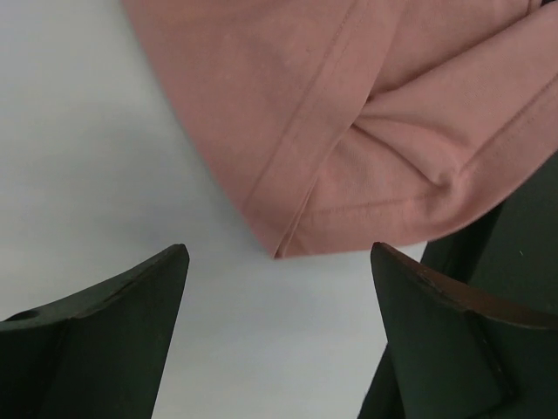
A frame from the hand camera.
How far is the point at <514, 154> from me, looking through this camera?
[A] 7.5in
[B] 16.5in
[A] 7.5in
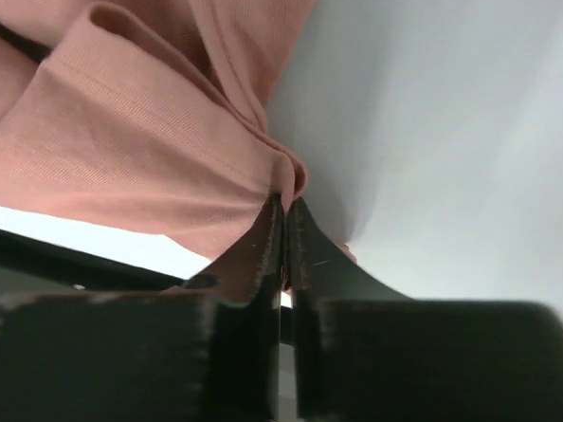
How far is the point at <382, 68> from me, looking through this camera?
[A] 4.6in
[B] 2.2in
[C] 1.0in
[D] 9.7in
[A] 4.6in
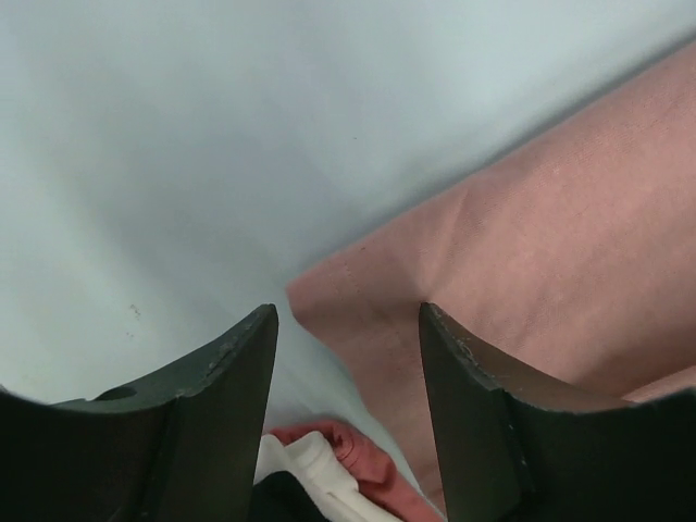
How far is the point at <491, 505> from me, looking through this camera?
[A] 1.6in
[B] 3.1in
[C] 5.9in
[B] 3.1in
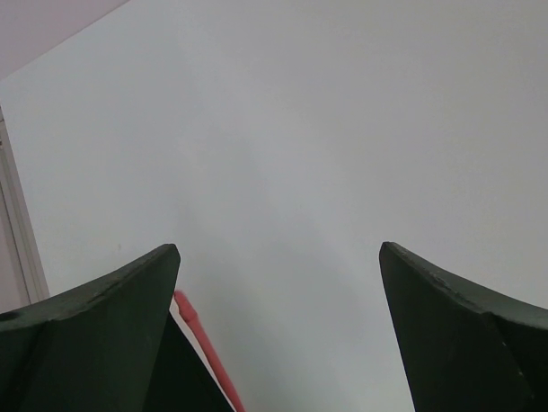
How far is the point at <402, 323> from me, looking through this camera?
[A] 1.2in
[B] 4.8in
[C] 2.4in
[B] 4.8in
